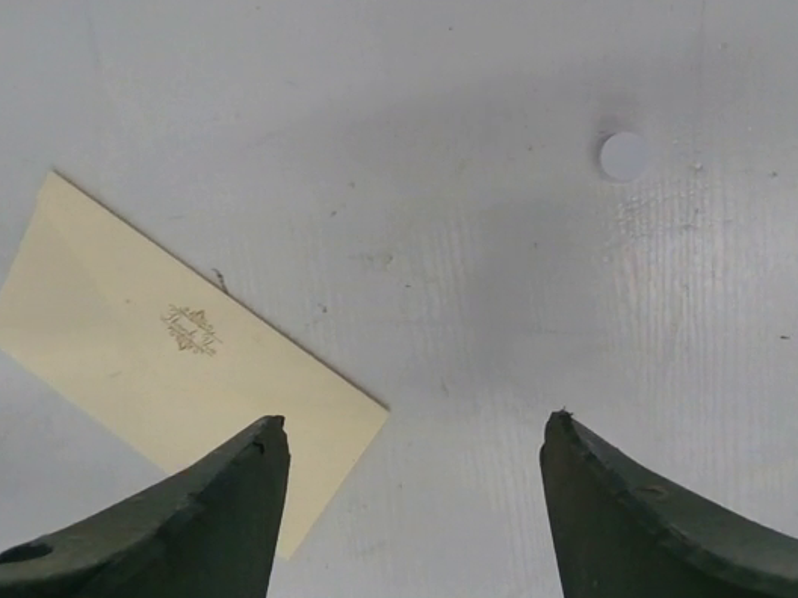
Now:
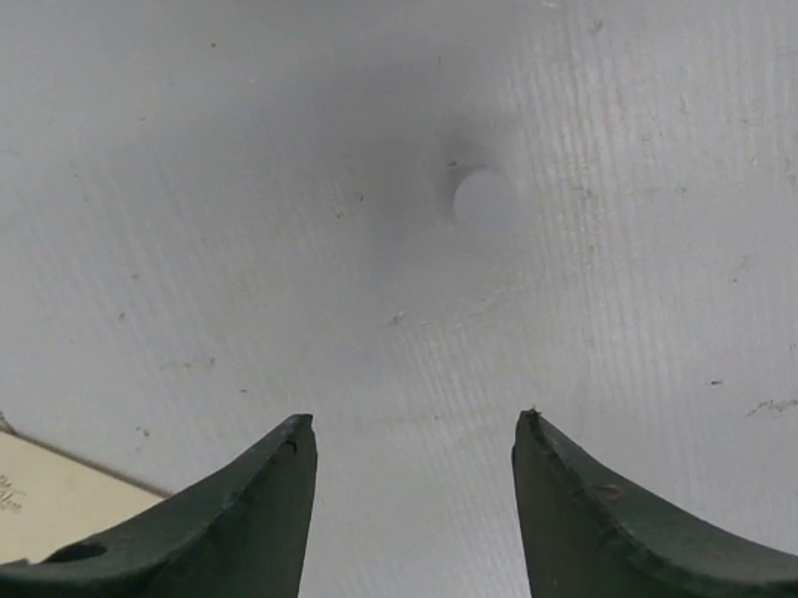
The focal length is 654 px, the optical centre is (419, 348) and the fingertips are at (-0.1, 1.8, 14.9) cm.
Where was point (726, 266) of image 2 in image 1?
out of view
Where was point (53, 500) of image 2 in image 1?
[241, 351]
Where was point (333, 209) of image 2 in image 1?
[507, 153]
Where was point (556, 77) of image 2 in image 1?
[688, 80]
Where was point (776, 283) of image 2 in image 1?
out of view
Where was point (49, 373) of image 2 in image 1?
[267, 250]
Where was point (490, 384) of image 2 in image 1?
[600, 310]
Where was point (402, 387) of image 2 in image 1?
[531, 303]
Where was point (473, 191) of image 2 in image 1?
[614, 155]
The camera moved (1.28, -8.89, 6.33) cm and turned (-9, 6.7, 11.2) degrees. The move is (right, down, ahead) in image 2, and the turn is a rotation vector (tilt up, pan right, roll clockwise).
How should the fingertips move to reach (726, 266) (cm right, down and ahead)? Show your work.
Same point in image 1: out of view, so can't triangulate
Depth by eye ≈ 21.2 cm
Right of the camera = (x - centre x) · depth / focal length = (726 - 419) · 21.2 / 654 = 10.0 cm
Down from the camera = (y - centre y) · depth / focal length = (266 - 348) · 21.2 / 654 = -2.7 cm
From the fingertips = (right, down, depth) - fingertips = (10.0, -2.7, 21.2) - (-0.1, 1.8, 14.9) = (10.1, -4.5, 6.3) cm
Between the fingers? no
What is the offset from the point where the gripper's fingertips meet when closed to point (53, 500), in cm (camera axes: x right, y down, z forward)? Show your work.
Same point in image 1: (241, 351)
Lens distortion: small
With the camera's turn undone = (241, 351) rotated by (9, -6.7, -11.2) degrees = (148, 290)
Shift in y = 290 - 500 = -210 px
Pixels from centre = 290 - 348 = -58 px
Depth = (focal length · move down - pixels from centre · move ahead) / shift = (654 · (-8.89) - (-58) · 6.33) / (-210) = (-5814.06 - (-367.14)) / (-210) = -5446.92 / (-210) = 25.9 cm
Right of the camera ≈ -14.7 cm
Down from the camera ≈ 6.1 cm
From the fingertips = (right, down, depth) - fingertips = (-14.7, 6.1, 25.9) - (-0.1, 1.8, 14.9) = (-14.6, 4.3, 11.0) cm
Between the fingers? no
